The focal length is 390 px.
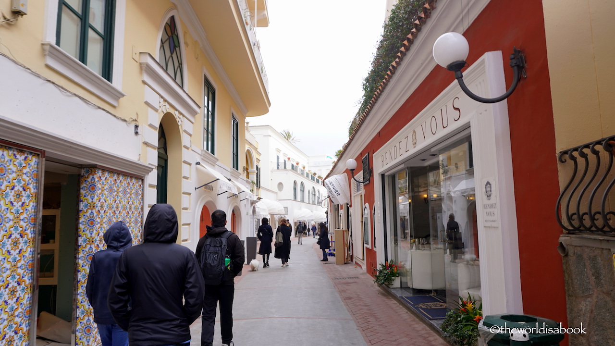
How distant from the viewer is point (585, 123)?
2803 millimetres

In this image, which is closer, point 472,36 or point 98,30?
point 472,36

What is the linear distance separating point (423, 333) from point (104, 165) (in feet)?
16.9

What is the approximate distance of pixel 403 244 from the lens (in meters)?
8.57

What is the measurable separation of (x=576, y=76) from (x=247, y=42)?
9831 mm

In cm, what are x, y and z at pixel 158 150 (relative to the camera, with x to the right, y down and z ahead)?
(-322, -48, 836)

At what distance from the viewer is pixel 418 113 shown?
251 inches

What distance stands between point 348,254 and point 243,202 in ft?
15.4

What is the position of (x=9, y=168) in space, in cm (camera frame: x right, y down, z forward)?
(-283, -4, 366)

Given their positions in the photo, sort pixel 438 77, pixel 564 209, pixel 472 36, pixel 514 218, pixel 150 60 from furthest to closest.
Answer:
pixel 150 60 > pixel 438 77 > pixel 472 36 > pixel 514 218 > pixel 564 209

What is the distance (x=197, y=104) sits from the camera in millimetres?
9898

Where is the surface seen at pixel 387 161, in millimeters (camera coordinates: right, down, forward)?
(1862, -261, 8930)

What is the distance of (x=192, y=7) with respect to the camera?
9.20m

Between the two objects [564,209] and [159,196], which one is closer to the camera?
[564,209]

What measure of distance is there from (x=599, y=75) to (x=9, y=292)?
17.1ft

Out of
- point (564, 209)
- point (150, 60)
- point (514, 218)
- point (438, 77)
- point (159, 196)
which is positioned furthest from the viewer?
point (159, 196)

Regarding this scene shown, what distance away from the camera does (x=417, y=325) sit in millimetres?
6051

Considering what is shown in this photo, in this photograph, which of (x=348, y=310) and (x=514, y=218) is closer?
(x=514, y=218)

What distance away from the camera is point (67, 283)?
622 cm

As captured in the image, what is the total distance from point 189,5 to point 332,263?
10805 mm

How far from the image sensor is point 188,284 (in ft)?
9.87

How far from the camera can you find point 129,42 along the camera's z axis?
6379mm

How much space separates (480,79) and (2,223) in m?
4.91
